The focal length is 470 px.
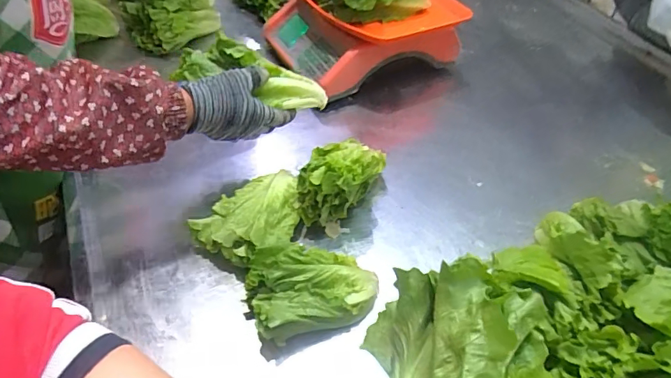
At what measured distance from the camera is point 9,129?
1.326ft

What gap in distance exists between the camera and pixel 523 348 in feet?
1.014

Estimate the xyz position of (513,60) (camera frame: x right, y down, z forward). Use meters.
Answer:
(0.354, -0.254, 0.927)

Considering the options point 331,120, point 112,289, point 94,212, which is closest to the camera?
point 112,289

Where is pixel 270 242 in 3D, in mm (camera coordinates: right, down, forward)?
(-78, 63, 553)

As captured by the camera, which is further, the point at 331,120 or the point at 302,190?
the point at 331,120

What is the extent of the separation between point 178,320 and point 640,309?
461 mm

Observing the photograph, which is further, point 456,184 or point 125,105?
point 456,184

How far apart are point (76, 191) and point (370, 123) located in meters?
0.442

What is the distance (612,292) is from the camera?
1.512 ft

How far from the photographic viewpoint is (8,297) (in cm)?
29.9

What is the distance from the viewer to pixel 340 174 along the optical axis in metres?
0.565

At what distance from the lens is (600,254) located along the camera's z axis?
0.468 m

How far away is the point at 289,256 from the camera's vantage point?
20.99 inches

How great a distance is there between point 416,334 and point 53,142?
360 millimetres

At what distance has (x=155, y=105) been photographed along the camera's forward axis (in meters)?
0.473

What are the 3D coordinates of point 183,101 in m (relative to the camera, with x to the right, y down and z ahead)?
(-0.164, -0.095, 0.503)

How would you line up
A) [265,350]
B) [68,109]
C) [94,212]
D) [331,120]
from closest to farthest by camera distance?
1. [68,109]
2. [265,350]
3. [94,212]
4. [331,120]

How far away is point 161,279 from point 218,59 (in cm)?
28.0

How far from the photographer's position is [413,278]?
30.4 centimetres

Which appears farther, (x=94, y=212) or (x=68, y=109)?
(x=94, y=212)

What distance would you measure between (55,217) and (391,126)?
0.514 meters

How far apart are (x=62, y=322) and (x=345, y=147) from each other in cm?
40.7
